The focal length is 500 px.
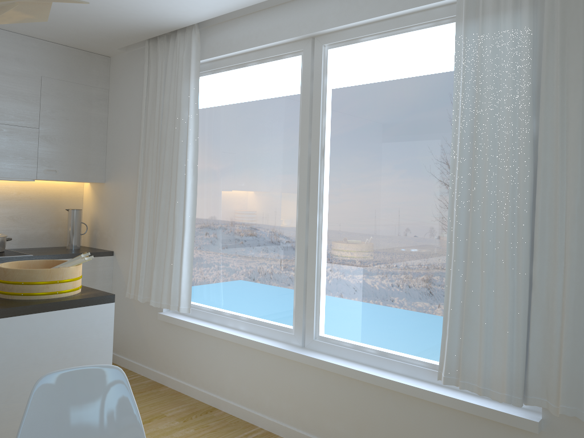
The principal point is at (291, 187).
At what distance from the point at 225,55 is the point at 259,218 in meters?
1.19

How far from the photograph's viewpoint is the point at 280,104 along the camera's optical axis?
11.0 ft

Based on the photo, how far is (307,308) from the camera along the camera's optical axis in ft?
10.1

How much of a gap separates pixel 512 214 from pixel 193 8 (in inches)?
94.3

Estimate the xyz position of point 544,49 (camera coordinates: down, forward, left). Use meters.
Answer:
(-0.58, 2.14, -1.07)

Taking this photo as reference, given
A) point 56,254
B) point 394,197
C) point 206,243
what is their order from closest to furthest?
1. point 394,197
2. point 206,243
3. point 56,254

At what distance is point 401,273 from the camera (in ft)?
8.89

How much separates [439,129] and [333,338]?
4.43 feet

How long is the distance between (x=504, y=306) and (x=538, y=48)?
1125 mm

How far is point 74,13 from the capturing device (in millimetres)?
3534

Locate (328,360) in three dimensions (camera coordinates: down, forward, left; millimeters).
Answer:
(979, 2857, -205)

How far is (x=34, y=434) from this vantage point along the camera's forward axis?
1.45 metres

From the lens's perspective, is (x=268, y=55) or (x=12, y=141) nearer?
(x=268, y=55)

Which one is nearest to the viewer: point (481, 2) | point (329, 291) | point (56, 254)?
point (481, 2)

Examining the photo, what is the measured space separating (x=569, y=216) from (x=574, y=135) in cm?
33

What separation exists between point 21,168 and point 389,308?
3.10 meters

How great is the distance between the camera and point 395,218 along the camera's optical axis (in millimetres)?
2750

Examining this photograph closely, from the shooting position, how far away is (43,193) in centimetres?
455

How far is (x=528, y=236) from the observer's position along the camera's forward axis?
2122 mm

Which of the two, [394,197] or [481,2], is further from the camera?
[394,197]

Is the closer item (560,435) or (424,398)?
(560,435)

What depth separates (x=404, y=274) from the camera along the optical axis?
2.70 metres

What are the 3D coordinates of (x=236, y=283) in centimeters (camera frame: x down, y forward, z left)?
(68, 354, 39)
